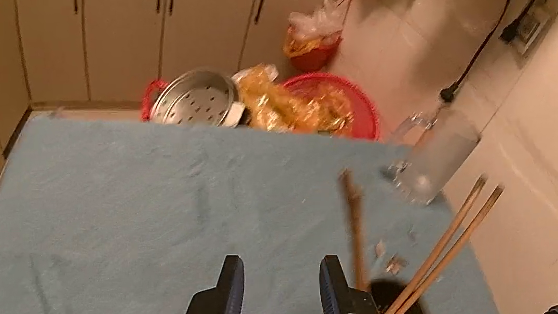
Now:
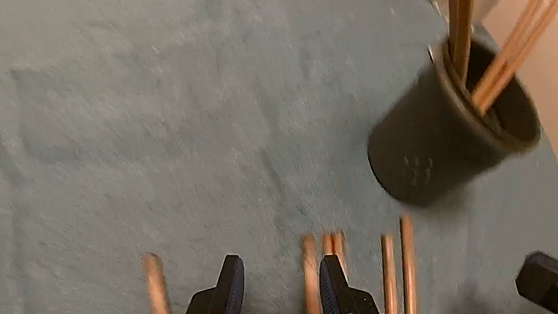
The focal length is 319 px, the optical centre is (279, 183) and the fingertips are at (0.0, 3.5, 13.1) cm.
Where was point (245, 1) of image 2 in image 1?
[230, 214]
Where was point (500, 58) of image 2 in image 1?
[410, 286]
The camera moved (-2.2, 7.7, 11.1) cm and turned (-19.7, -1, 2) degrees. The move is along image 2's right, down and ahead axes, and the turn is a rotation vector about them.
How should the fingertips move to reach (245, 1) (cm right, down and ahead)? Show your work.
Same point in image 1: (230, 214)
Lens distortion: too large to triangulate
Depth by eye ≈ 25.9 cm
Right of the camera ≈ -3.1 cm
Down from the camera ≈ -16.8 cm
Offset = (right, down, depth) - fingertips = (-3.1, -16.8, 25.9) - (0.0, 3.5, 13.1) = (-3.1, -20.3, 12.8) cm
Between the fingers? no
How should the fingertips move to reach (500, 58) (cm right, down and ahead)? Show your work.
Same point in image 1: (410, 286)
Lens distortion: too large to triangulate
Depth by eye ≈ 15.2 cm
Right of the camera ≈ 13.8 cm
Down from the camera ≈ -7.8 cm
Offset = (right, down, depth) - fingertips = (13.8, -7.8, 15.2) - (0.0, 3.5, 13.1) = (13.8, -11.3, 2.1) cm
Between the fingers? no
